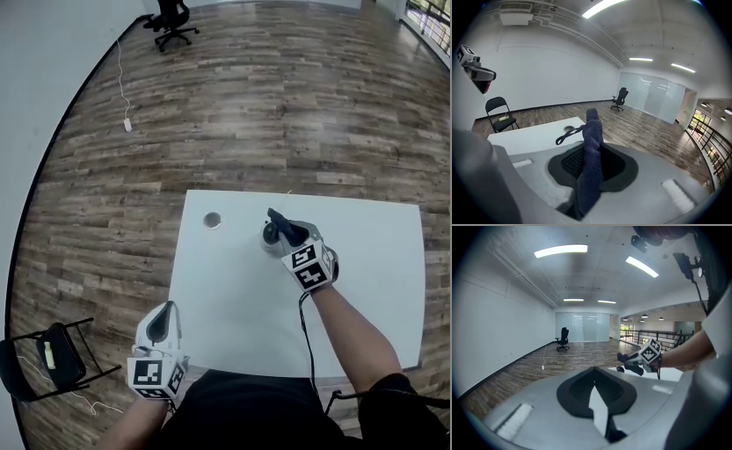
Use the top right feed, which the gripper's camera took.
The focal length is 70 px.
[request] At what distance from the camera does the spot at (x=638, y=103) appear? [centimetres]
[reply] It's roughly 348.6cm from the lens.
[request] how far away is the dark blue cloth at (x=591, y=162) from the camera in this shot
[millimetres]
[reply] The depth is 74mm.
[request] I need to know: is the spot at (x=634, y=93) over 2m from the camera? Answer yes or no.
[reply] yes
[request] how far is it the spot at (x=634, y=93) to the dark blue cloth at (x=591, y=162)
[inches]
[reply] Estimated: 175.3in.
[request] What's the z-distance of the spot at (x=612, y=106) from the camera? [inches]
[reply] The camera is 124.1in from the spot at (x=612, y=106).
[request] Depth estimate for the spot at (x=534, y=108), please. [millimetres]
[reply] Maybe 1902mm.
